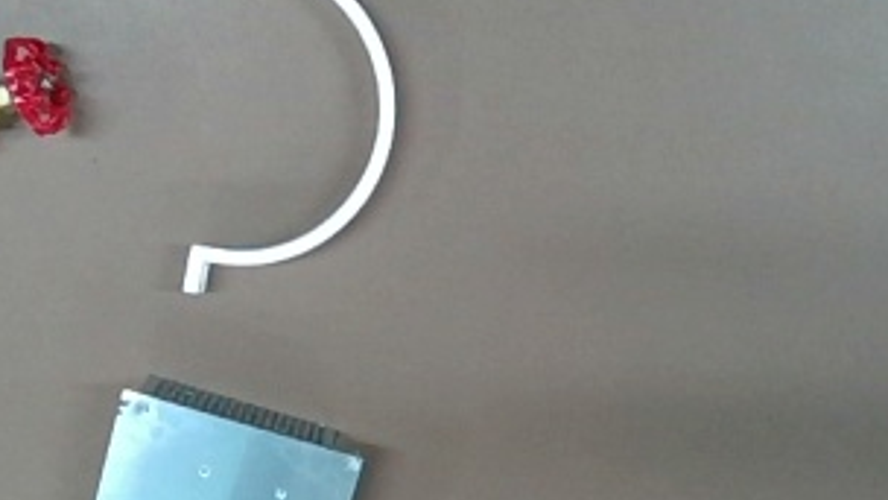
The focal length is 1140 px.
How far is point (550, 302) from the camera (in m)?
0.604
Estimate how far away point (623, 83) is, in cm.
58.1
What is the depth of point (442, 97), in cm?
58.7
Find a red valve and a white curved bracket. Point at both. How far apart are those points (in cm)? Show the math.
Red valve: at (36, 83), depth: about 55.8 cm
White curved bracket: at (205, 258), depth: about 58.6 cm
Gap across the image: about 11.8 cm
Depth gap = 58.6 - 55.8 = 2.8 cm
Straight-line distance = sqrt(gap across the image^2 + depth gap^2) = sqrt(11.8^2 + 2.8^2) = 12.1 cm
